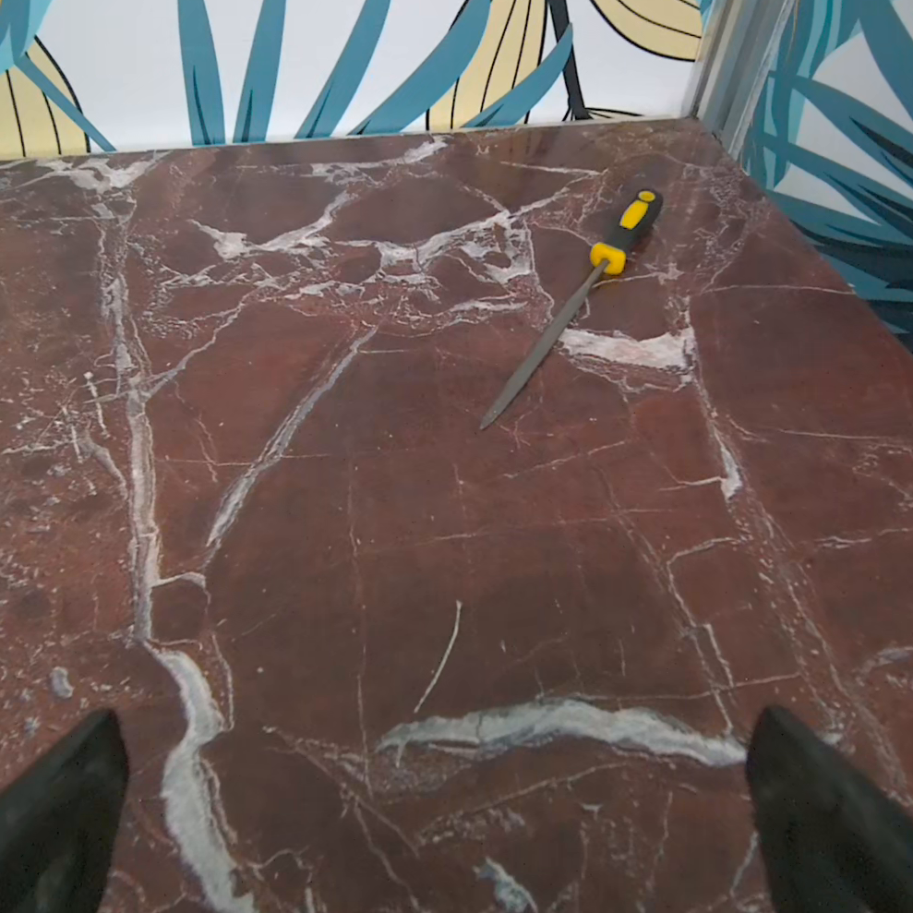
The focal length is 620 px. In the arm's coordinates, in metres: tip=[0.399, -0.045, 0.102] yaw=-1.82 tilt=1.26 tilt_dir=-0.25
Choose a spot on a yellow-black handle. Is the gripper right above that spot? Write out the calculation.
Yellow-black handle: pixel (627, 231)
Going straight down, the gripper lands at: (426, 868)
Error right in the image ≈ 0.096 m
Error up in the image ≈ 0.245 m
Image right, in the arm's axes = (cos(yaw), sin(yaw)) = (cos(-1.82), sin(-1.82)) = (-0.247, -0.969)
Image up, in the arm's axes = (-sin(yaw), cos(yaw)) = (0.969, -0.247)
Move = error right × image right + error up × image up = 0.096 × (-0.247, -0.969) + 0.245 × (0.969, -0.247) = (0.214, -0.154) m
New position = tip + move = (0.399, -0.045) + (0.214, -0.154) = (0.613, -0.199) m
Length of the move = √(0.214² + (-0.154)²) = 0.264 m
Lined up (within 0.02 m)? 0.264 ≥ 0.02, so no
